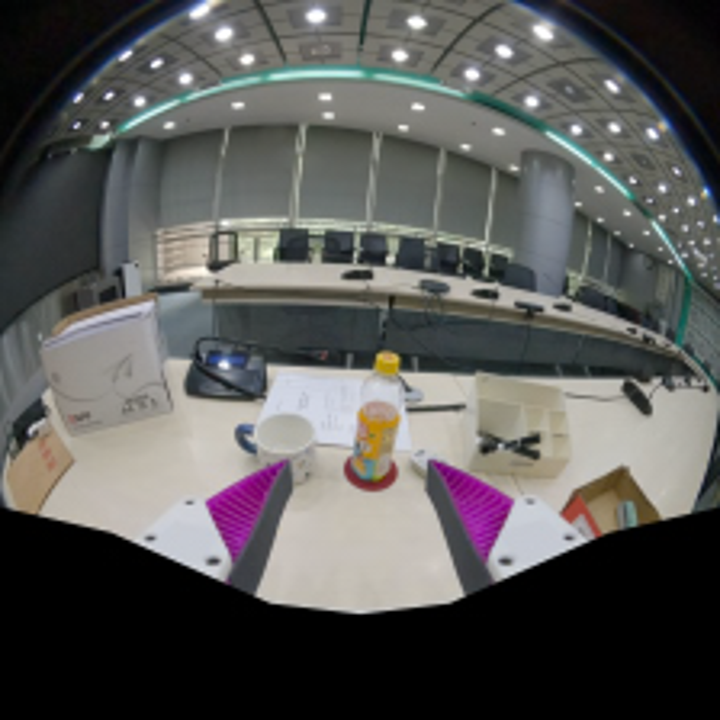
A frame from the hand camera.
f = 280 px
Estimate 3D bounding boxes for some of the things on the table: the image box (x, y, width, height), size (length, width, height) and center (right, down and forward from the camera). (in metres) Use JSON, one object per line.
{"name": "white mug", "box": [235, 415, 80, 67], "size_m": [0.129, 0.090, 0.081], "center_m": [-0.135, 0.144, 0.410]}

